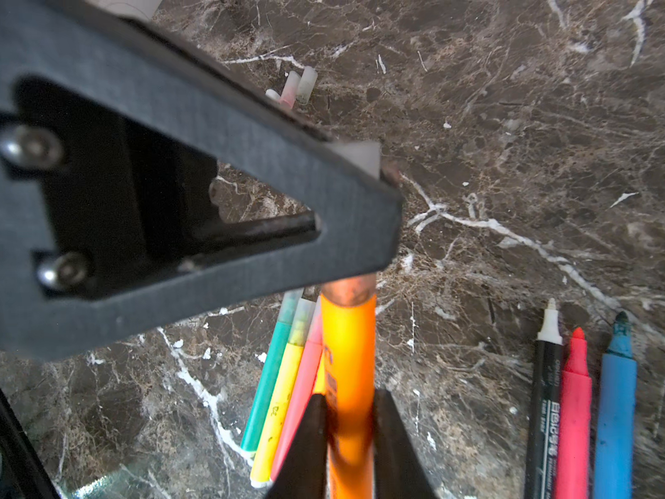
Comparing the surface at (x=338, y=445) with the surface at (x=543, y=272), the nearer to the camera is the surface at (x=338, y=445).
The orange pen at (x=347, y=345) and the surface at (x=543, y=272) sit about 7.1 inches from each other.
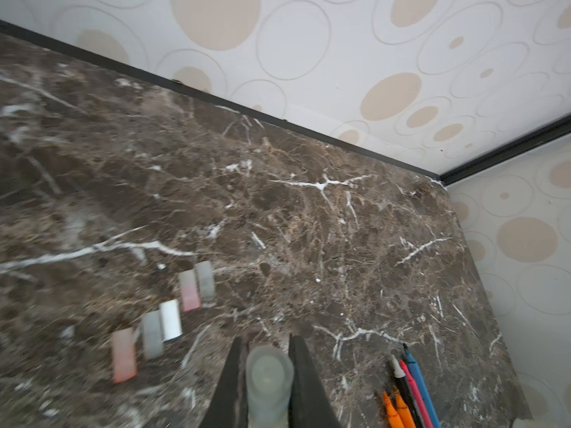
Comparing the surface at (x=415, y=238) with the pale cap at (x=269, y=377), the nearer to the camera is the pale cap at (x=269, y=377).
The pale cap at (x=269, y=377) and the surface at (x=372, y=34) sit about 16.2 inches from each other.
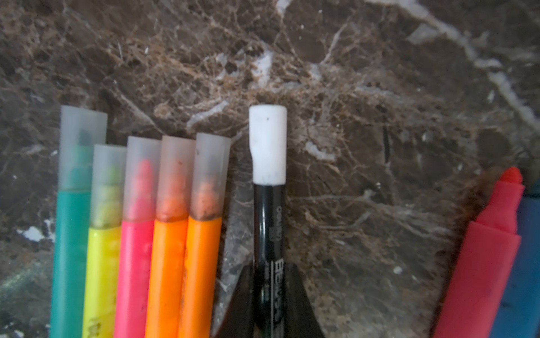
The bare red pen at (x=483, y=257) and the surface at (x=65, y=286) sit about 7.4 inches from each other.
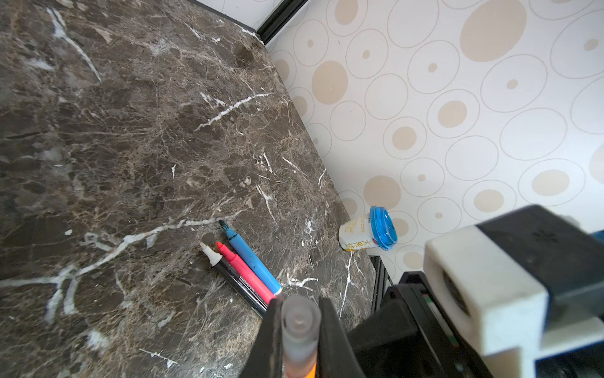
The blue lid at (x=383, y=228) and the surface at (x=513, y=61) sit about 16.6 inches from each other.
